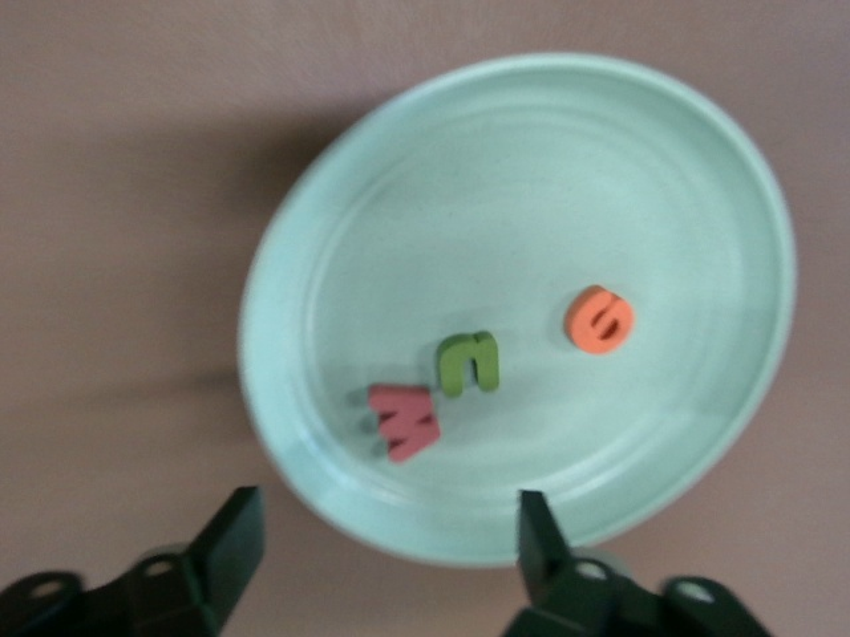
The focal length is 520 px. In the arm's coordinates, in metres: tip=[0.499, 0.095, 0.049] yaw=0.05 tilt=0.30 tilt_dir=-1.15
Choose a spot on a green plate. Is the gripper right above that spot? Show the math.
Green plate: at (744, 173)
Where the gripper would land: (387, 426)
Offset right in the image: about 0.121 m
Offset up in the image: about 0.097 m
Image right, in the arm's axes = (cos(yaw), sin(yaw)) = (cos(0.05), sin(0.05)) = (0.999, 0.050)
Image up, in the arm's axes = (-sin(yaw), cos(yaw)) = (-0.050, 0.999)
Move = offset right * image right + offset up * image up = 0.121 * (0.999, 0.050) + 0.097 * (-0.050, 0.999) = (0.116, 0.103) m
Target = tip + move = (0.499, 0.095) + (0.116, 0.103) = (0.615, 0.198) m
Distance to move = sqrt(0.116^2 + 0.103^2) = 0.155 m
Lined up (within 0.02 m)? 0.155 >= 0.02, so no
